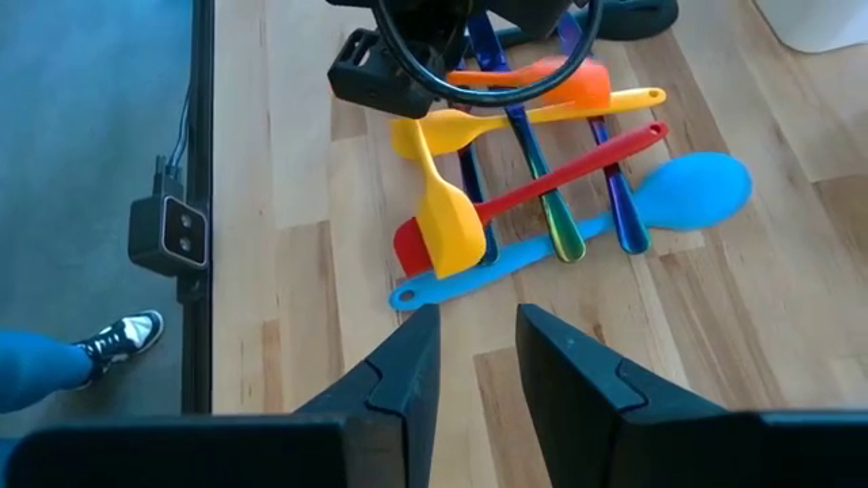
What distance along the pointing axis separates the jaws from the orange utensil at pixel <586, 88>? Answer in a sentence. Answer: The forward distance from the fingertips along the gripper's pointing direction to the orange utensil at pixel <586, 88> is 24.7 cm.
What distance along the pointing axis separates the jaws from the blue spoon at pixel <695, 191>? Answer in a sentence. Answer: The forward distance from the fingertips along the gripper's pointing direction to the blue spoon at pixel <695, 191> is 21.1 cm.
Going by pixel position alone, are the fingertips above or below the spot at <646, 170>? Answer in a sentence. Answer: In the image, the fingertips are below the spot at <646, 170>.
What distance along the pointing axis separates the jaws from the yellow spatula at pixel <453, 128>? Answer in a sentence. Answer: The forward distance from the fingertips along the gripper's pointing direction to the yellow spatula at pixel <453, 128> is 24.1 cm.
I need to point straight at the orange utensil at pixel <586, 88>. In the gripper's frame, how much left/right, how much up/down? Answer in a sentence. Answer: The sideways and vertical offset from the gripper's axis to the orange utensil at pixel <586, 88> is 9.6 cm to the right and 4.9 cm up.
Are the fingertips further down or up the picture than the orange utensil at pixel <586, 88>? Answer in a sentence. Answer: In the picture, the fingertips appear further down.
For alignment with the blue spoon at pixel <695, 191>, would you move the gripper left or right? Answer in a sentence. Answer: From the hand's current position, the blue spoon at pixel <695, 191> is to the right.
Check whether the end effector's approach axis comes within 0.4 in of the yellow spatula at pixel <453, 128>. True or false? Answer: False
